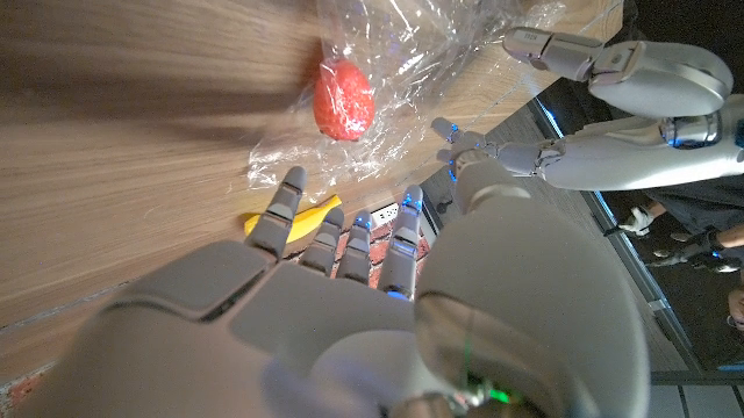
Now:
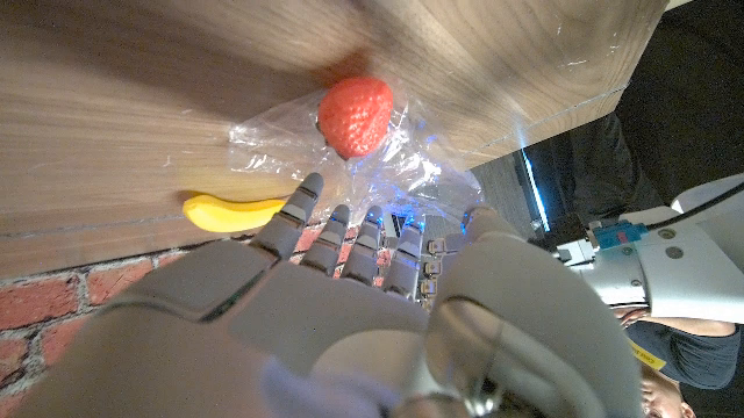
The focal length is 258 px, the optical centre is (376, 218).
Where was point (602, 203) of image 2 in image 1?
hidden
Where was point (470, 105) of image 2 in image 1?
[464, 67]
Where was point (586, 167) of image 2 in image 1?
hidden
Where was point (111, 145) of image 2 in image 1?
[192, 182]
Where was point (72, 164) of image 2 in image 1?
[169, 204]
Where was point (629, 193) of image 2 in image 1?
hidden
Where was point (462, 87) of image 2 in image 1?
[451, 52]
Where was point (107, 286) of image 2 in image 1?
hidden
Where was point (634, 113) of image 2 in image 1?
[656, 23]
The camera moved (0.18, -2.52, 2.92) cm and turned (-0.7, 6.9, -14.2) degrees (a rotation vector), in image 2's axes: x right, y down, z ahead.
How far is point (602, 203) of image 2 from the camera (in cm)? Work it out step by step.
Same point in image 1: hidden, so can't triangulate
Depth ≈ 113.2 cm
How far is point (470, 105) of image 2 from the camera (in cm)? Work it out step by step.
Same point in image 1: (464, 67)
Lens distortion: small, but non-square pixels can throw off triangulation
Depth ≈ 25.1 cm
